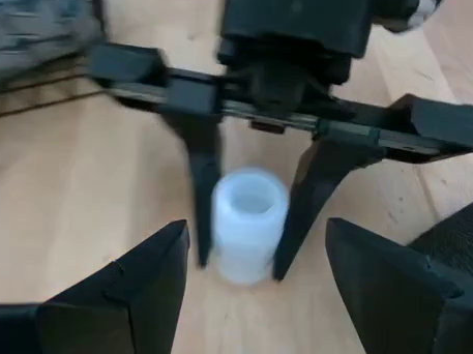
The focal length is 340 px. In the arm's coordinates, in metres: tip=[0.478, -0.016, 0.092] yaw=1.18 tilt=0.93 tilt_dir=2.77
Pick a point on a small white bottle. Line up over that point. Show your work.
Small white bottle: pixel (248, 225)
Spot straight below the gripper: (251, 293)
Gap right in the image ≈ -0.003 m
Gap up in the image ≈ 0.012 m
Image right, in the arm's axes = (cos(yaw), sin(yaw)) = (cos(1.18), sin(1.18)) = (0.381, 0.925)
Image up, in the arm's axes = (-sin(yaw), cos(yaw)) = (-0.925, 0.381)
Move = gap right × image right + gap up × image up = -0.003 × (0.381, 0.925) + 0.012 × (-0.925, 0.381) = (-0.012, 0.002) m
Goal = tip + move = (0.478, -0.016) + (-0.012, 0.002) = (0.466, -0.014) m
Length of the move = √((-0.012)² + 0.002²) = 0.012 m
Lined up already (within 0.02 m)? 0.012 < 0.02, so yes
